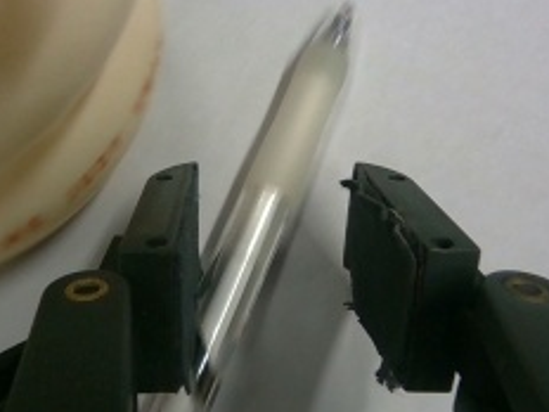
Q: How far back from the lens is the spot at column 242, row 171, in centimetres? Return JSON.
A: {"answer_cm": 11.6}
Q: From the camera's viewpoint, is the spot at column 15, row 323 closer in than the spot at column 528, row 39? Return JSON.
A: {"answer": true}
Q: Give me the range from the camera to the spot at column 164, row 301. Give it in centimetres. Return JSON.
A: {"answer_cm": 7.0}
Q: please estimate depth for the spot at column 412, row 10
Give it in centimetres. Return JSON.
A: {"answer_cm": 13.6}
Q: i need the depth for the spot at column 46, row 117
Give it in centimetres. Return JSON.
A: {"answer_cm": 6.4}
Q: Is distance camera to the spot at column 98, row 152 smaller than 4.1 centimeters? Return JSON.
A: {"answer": false}
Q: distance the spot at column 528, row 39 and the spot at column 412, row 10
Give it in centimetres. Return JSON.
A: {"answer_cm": 3.2}
